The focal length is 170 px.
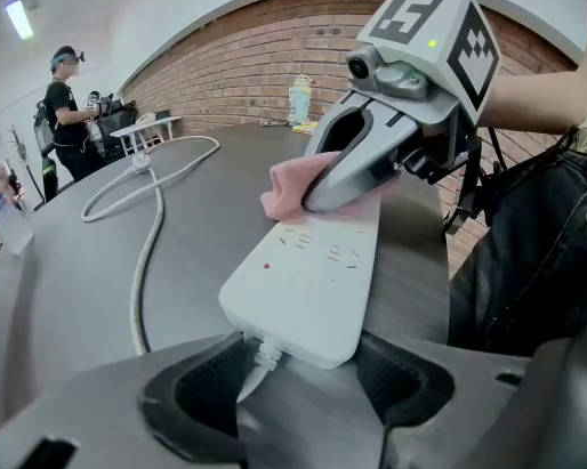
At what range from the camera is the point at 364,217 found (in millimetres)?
164

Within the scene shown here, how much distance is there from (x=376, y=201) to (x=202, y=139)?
554 millimetres

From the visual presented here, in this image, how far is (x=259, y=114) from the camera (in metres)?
0.925

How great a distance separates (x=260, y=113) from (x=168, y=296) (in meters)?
1.113

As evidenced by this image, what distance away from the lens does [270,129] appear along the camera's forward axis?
631mm

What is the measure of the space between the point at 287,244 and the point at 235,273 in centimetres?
4.2

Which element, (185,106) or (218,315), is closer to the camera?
(218,315)

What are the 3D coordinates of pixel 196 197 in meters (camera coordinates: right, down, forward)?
(-0.135, -0.053, 0.225)

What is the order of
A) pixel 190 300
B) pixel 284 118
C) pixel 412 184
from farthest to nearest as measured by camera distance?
pixel 284 118 > pixel 412 184 > pixel 190 300

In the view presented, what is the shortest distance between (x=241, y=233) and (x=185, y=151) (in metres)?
0.390

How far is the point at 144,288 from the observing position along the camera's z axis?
4.69 inches

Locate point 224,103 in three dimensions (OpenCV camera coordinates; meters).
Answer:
(-0.484, -0.925, 1.022)

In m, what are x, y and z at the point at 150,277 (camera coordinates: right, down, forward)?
(-0.129, 0.036, 0.127)

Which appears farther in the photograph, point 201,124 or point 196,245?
point 201,124

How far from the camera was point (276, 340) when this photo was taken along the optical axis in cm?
8.1

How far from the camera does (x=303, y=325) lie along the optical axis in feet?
0.274

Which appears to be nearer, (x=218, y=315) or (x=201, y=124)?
(x=218, y=315)

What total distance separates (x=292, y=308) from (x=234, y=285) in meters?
0.038

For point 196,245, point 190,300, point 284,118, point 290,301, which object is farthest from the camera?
point 284,118

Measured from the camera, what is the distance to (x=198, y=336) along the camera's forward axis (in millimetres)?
98

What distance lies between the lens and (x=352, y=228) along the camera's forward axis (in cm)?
14.8

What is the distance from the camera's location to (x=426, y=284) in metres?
0.139

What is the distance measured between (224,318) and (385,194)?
11.60 inches
